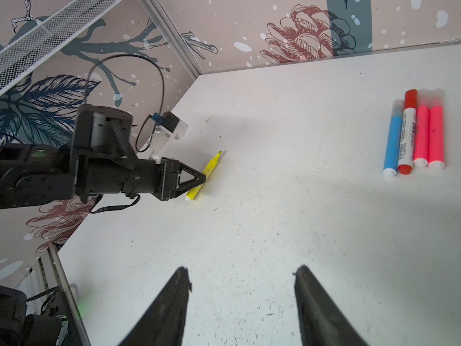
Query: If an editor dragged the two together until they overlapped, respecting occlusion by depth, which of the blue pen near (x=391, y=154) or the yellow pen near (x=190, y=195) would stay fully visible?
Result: the blue pen
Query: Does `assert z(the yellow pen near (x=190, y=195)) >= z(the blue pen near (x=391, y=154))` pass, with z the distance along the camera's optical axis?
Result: yes
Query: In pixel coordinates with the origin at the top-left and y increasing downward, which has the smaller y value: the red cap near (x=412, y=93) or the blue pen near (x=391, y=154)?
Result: the red cap
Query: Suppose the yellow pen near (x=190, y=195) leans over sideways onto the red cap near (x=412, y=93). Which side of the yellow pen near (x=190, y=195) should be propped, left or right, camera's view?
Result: right
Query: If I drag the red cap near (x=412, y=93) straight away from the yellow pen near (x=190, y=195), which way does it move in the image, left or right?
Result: right
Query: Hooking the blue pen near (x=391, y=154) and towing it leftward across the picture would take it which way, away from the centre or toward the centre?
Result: toward the centre
